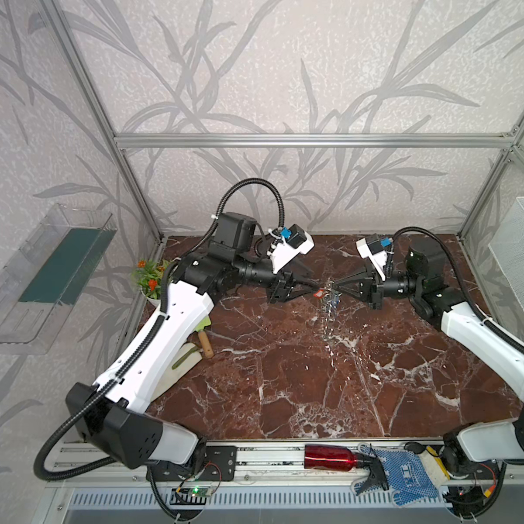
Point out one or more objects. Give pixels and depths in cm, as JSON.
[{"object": "aluminium frame crossbar back", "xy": [477, 140], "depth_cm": 97.7}]
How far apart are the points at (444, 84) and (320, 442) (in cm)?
99.2
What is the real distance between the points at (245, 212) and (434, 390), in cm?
85.5
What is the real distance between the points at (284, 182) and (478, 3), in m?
0.677
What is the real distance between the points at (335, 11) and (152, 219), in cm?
87.9
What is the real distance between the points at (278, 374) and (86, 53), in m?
0.966
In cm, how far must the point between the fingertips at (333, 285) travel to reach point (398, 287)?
13.6
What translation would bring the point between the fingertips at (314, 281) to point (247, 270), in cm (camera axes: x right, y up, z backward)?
-12.7, 2.5, 7.9
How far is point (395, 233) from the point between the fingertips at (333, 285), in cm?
17.1
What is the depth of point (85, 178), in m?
0.877
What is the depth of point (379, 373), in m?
0.894
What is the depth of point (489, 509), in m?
0.696
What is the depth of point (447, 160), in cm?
105.9
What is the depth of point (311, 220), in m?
1.243
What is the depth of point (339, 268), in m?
1.143
